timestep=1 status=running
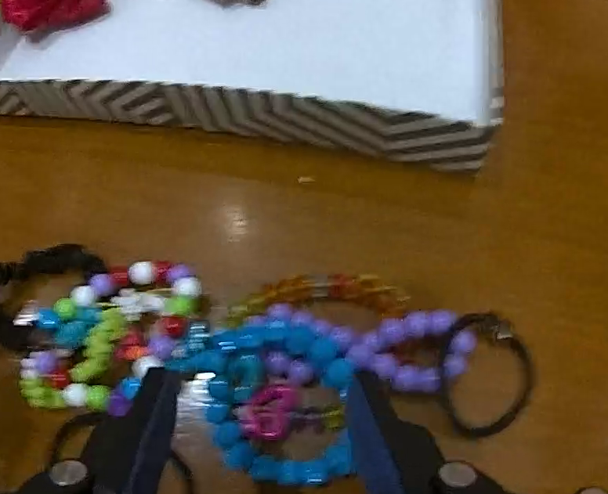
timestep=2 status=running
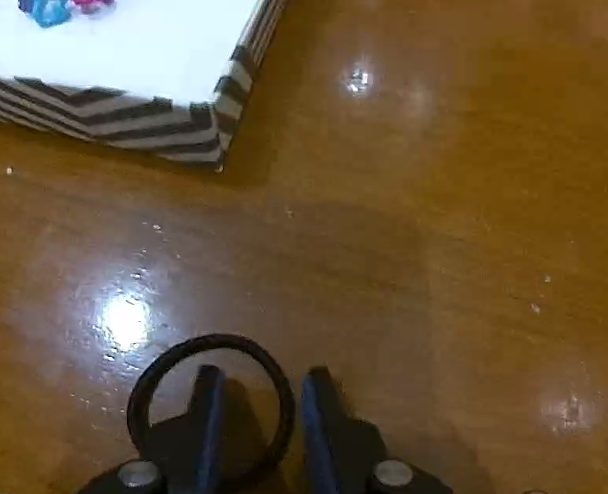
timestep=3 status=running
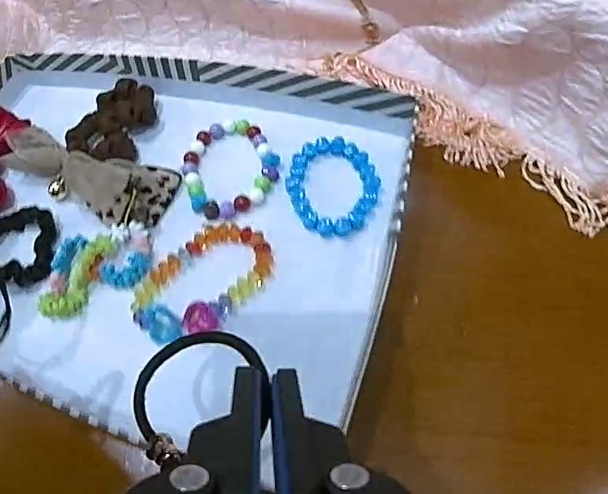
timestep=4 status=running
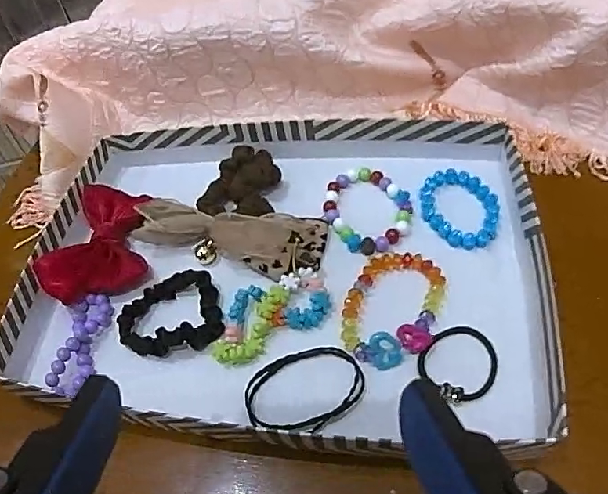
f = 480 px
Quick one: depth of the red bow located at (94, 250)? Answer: The depth is 31.6 centimeters.
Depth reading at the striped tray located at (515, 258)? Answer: Approximately 28.6 centimeters.
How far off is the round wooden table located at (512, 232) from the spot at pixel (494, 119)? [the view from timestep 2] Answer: Straight line: 4.5 centimeters.
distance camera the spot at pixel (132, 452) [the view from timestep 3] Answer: 20.6 centimeters, roughly.
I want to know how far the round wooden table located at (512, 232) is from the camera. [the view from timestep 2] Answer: Maybe 15.0 centimeters.
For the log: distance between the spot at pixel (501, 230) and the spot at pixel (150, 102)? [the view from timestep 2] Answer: About 11.5 centimeters.
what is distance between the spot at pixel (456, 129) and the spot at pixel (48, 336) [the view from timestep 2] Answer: That's roughly 15.2 centimeters.
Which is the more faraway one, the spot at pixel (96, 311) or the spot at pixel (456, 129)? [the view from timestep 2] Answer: The spot at pixel (456, 129), it's more distant.
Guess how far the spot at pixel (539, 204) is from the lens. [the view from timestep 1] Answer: 19.8 centimeters or so.
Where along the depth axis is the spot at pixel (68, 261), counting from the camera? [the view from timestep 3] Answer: Approximately 25.5 centimeters.
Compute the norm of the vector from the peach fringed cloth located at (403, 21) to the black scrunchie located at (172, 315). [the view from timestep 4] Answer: Estimated: 29.4 centimeters.
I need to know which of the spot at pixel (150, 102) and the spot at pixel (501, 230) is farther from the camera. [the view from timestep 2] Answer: The spot at pixel (501, 230) is further.
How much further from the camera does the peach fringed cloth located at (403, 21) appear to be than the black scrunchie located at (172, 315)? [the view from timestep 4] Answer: 6.6 centimeters farther.
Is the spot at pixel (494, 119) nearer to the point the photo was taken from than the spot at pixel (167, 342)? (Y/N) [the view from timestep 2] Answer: N
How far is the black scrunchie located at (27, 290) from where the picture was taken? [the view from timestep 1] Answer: It's 20.3 centimeters away.
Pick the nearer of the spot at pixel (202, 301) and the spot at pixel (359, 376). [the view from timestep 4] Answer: Pretty sure it's the spot at pixel (359, 376).
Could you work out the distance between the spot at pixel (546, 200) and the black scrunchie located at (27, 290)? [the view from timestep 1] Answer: Best guess: 24.7 centimeters.
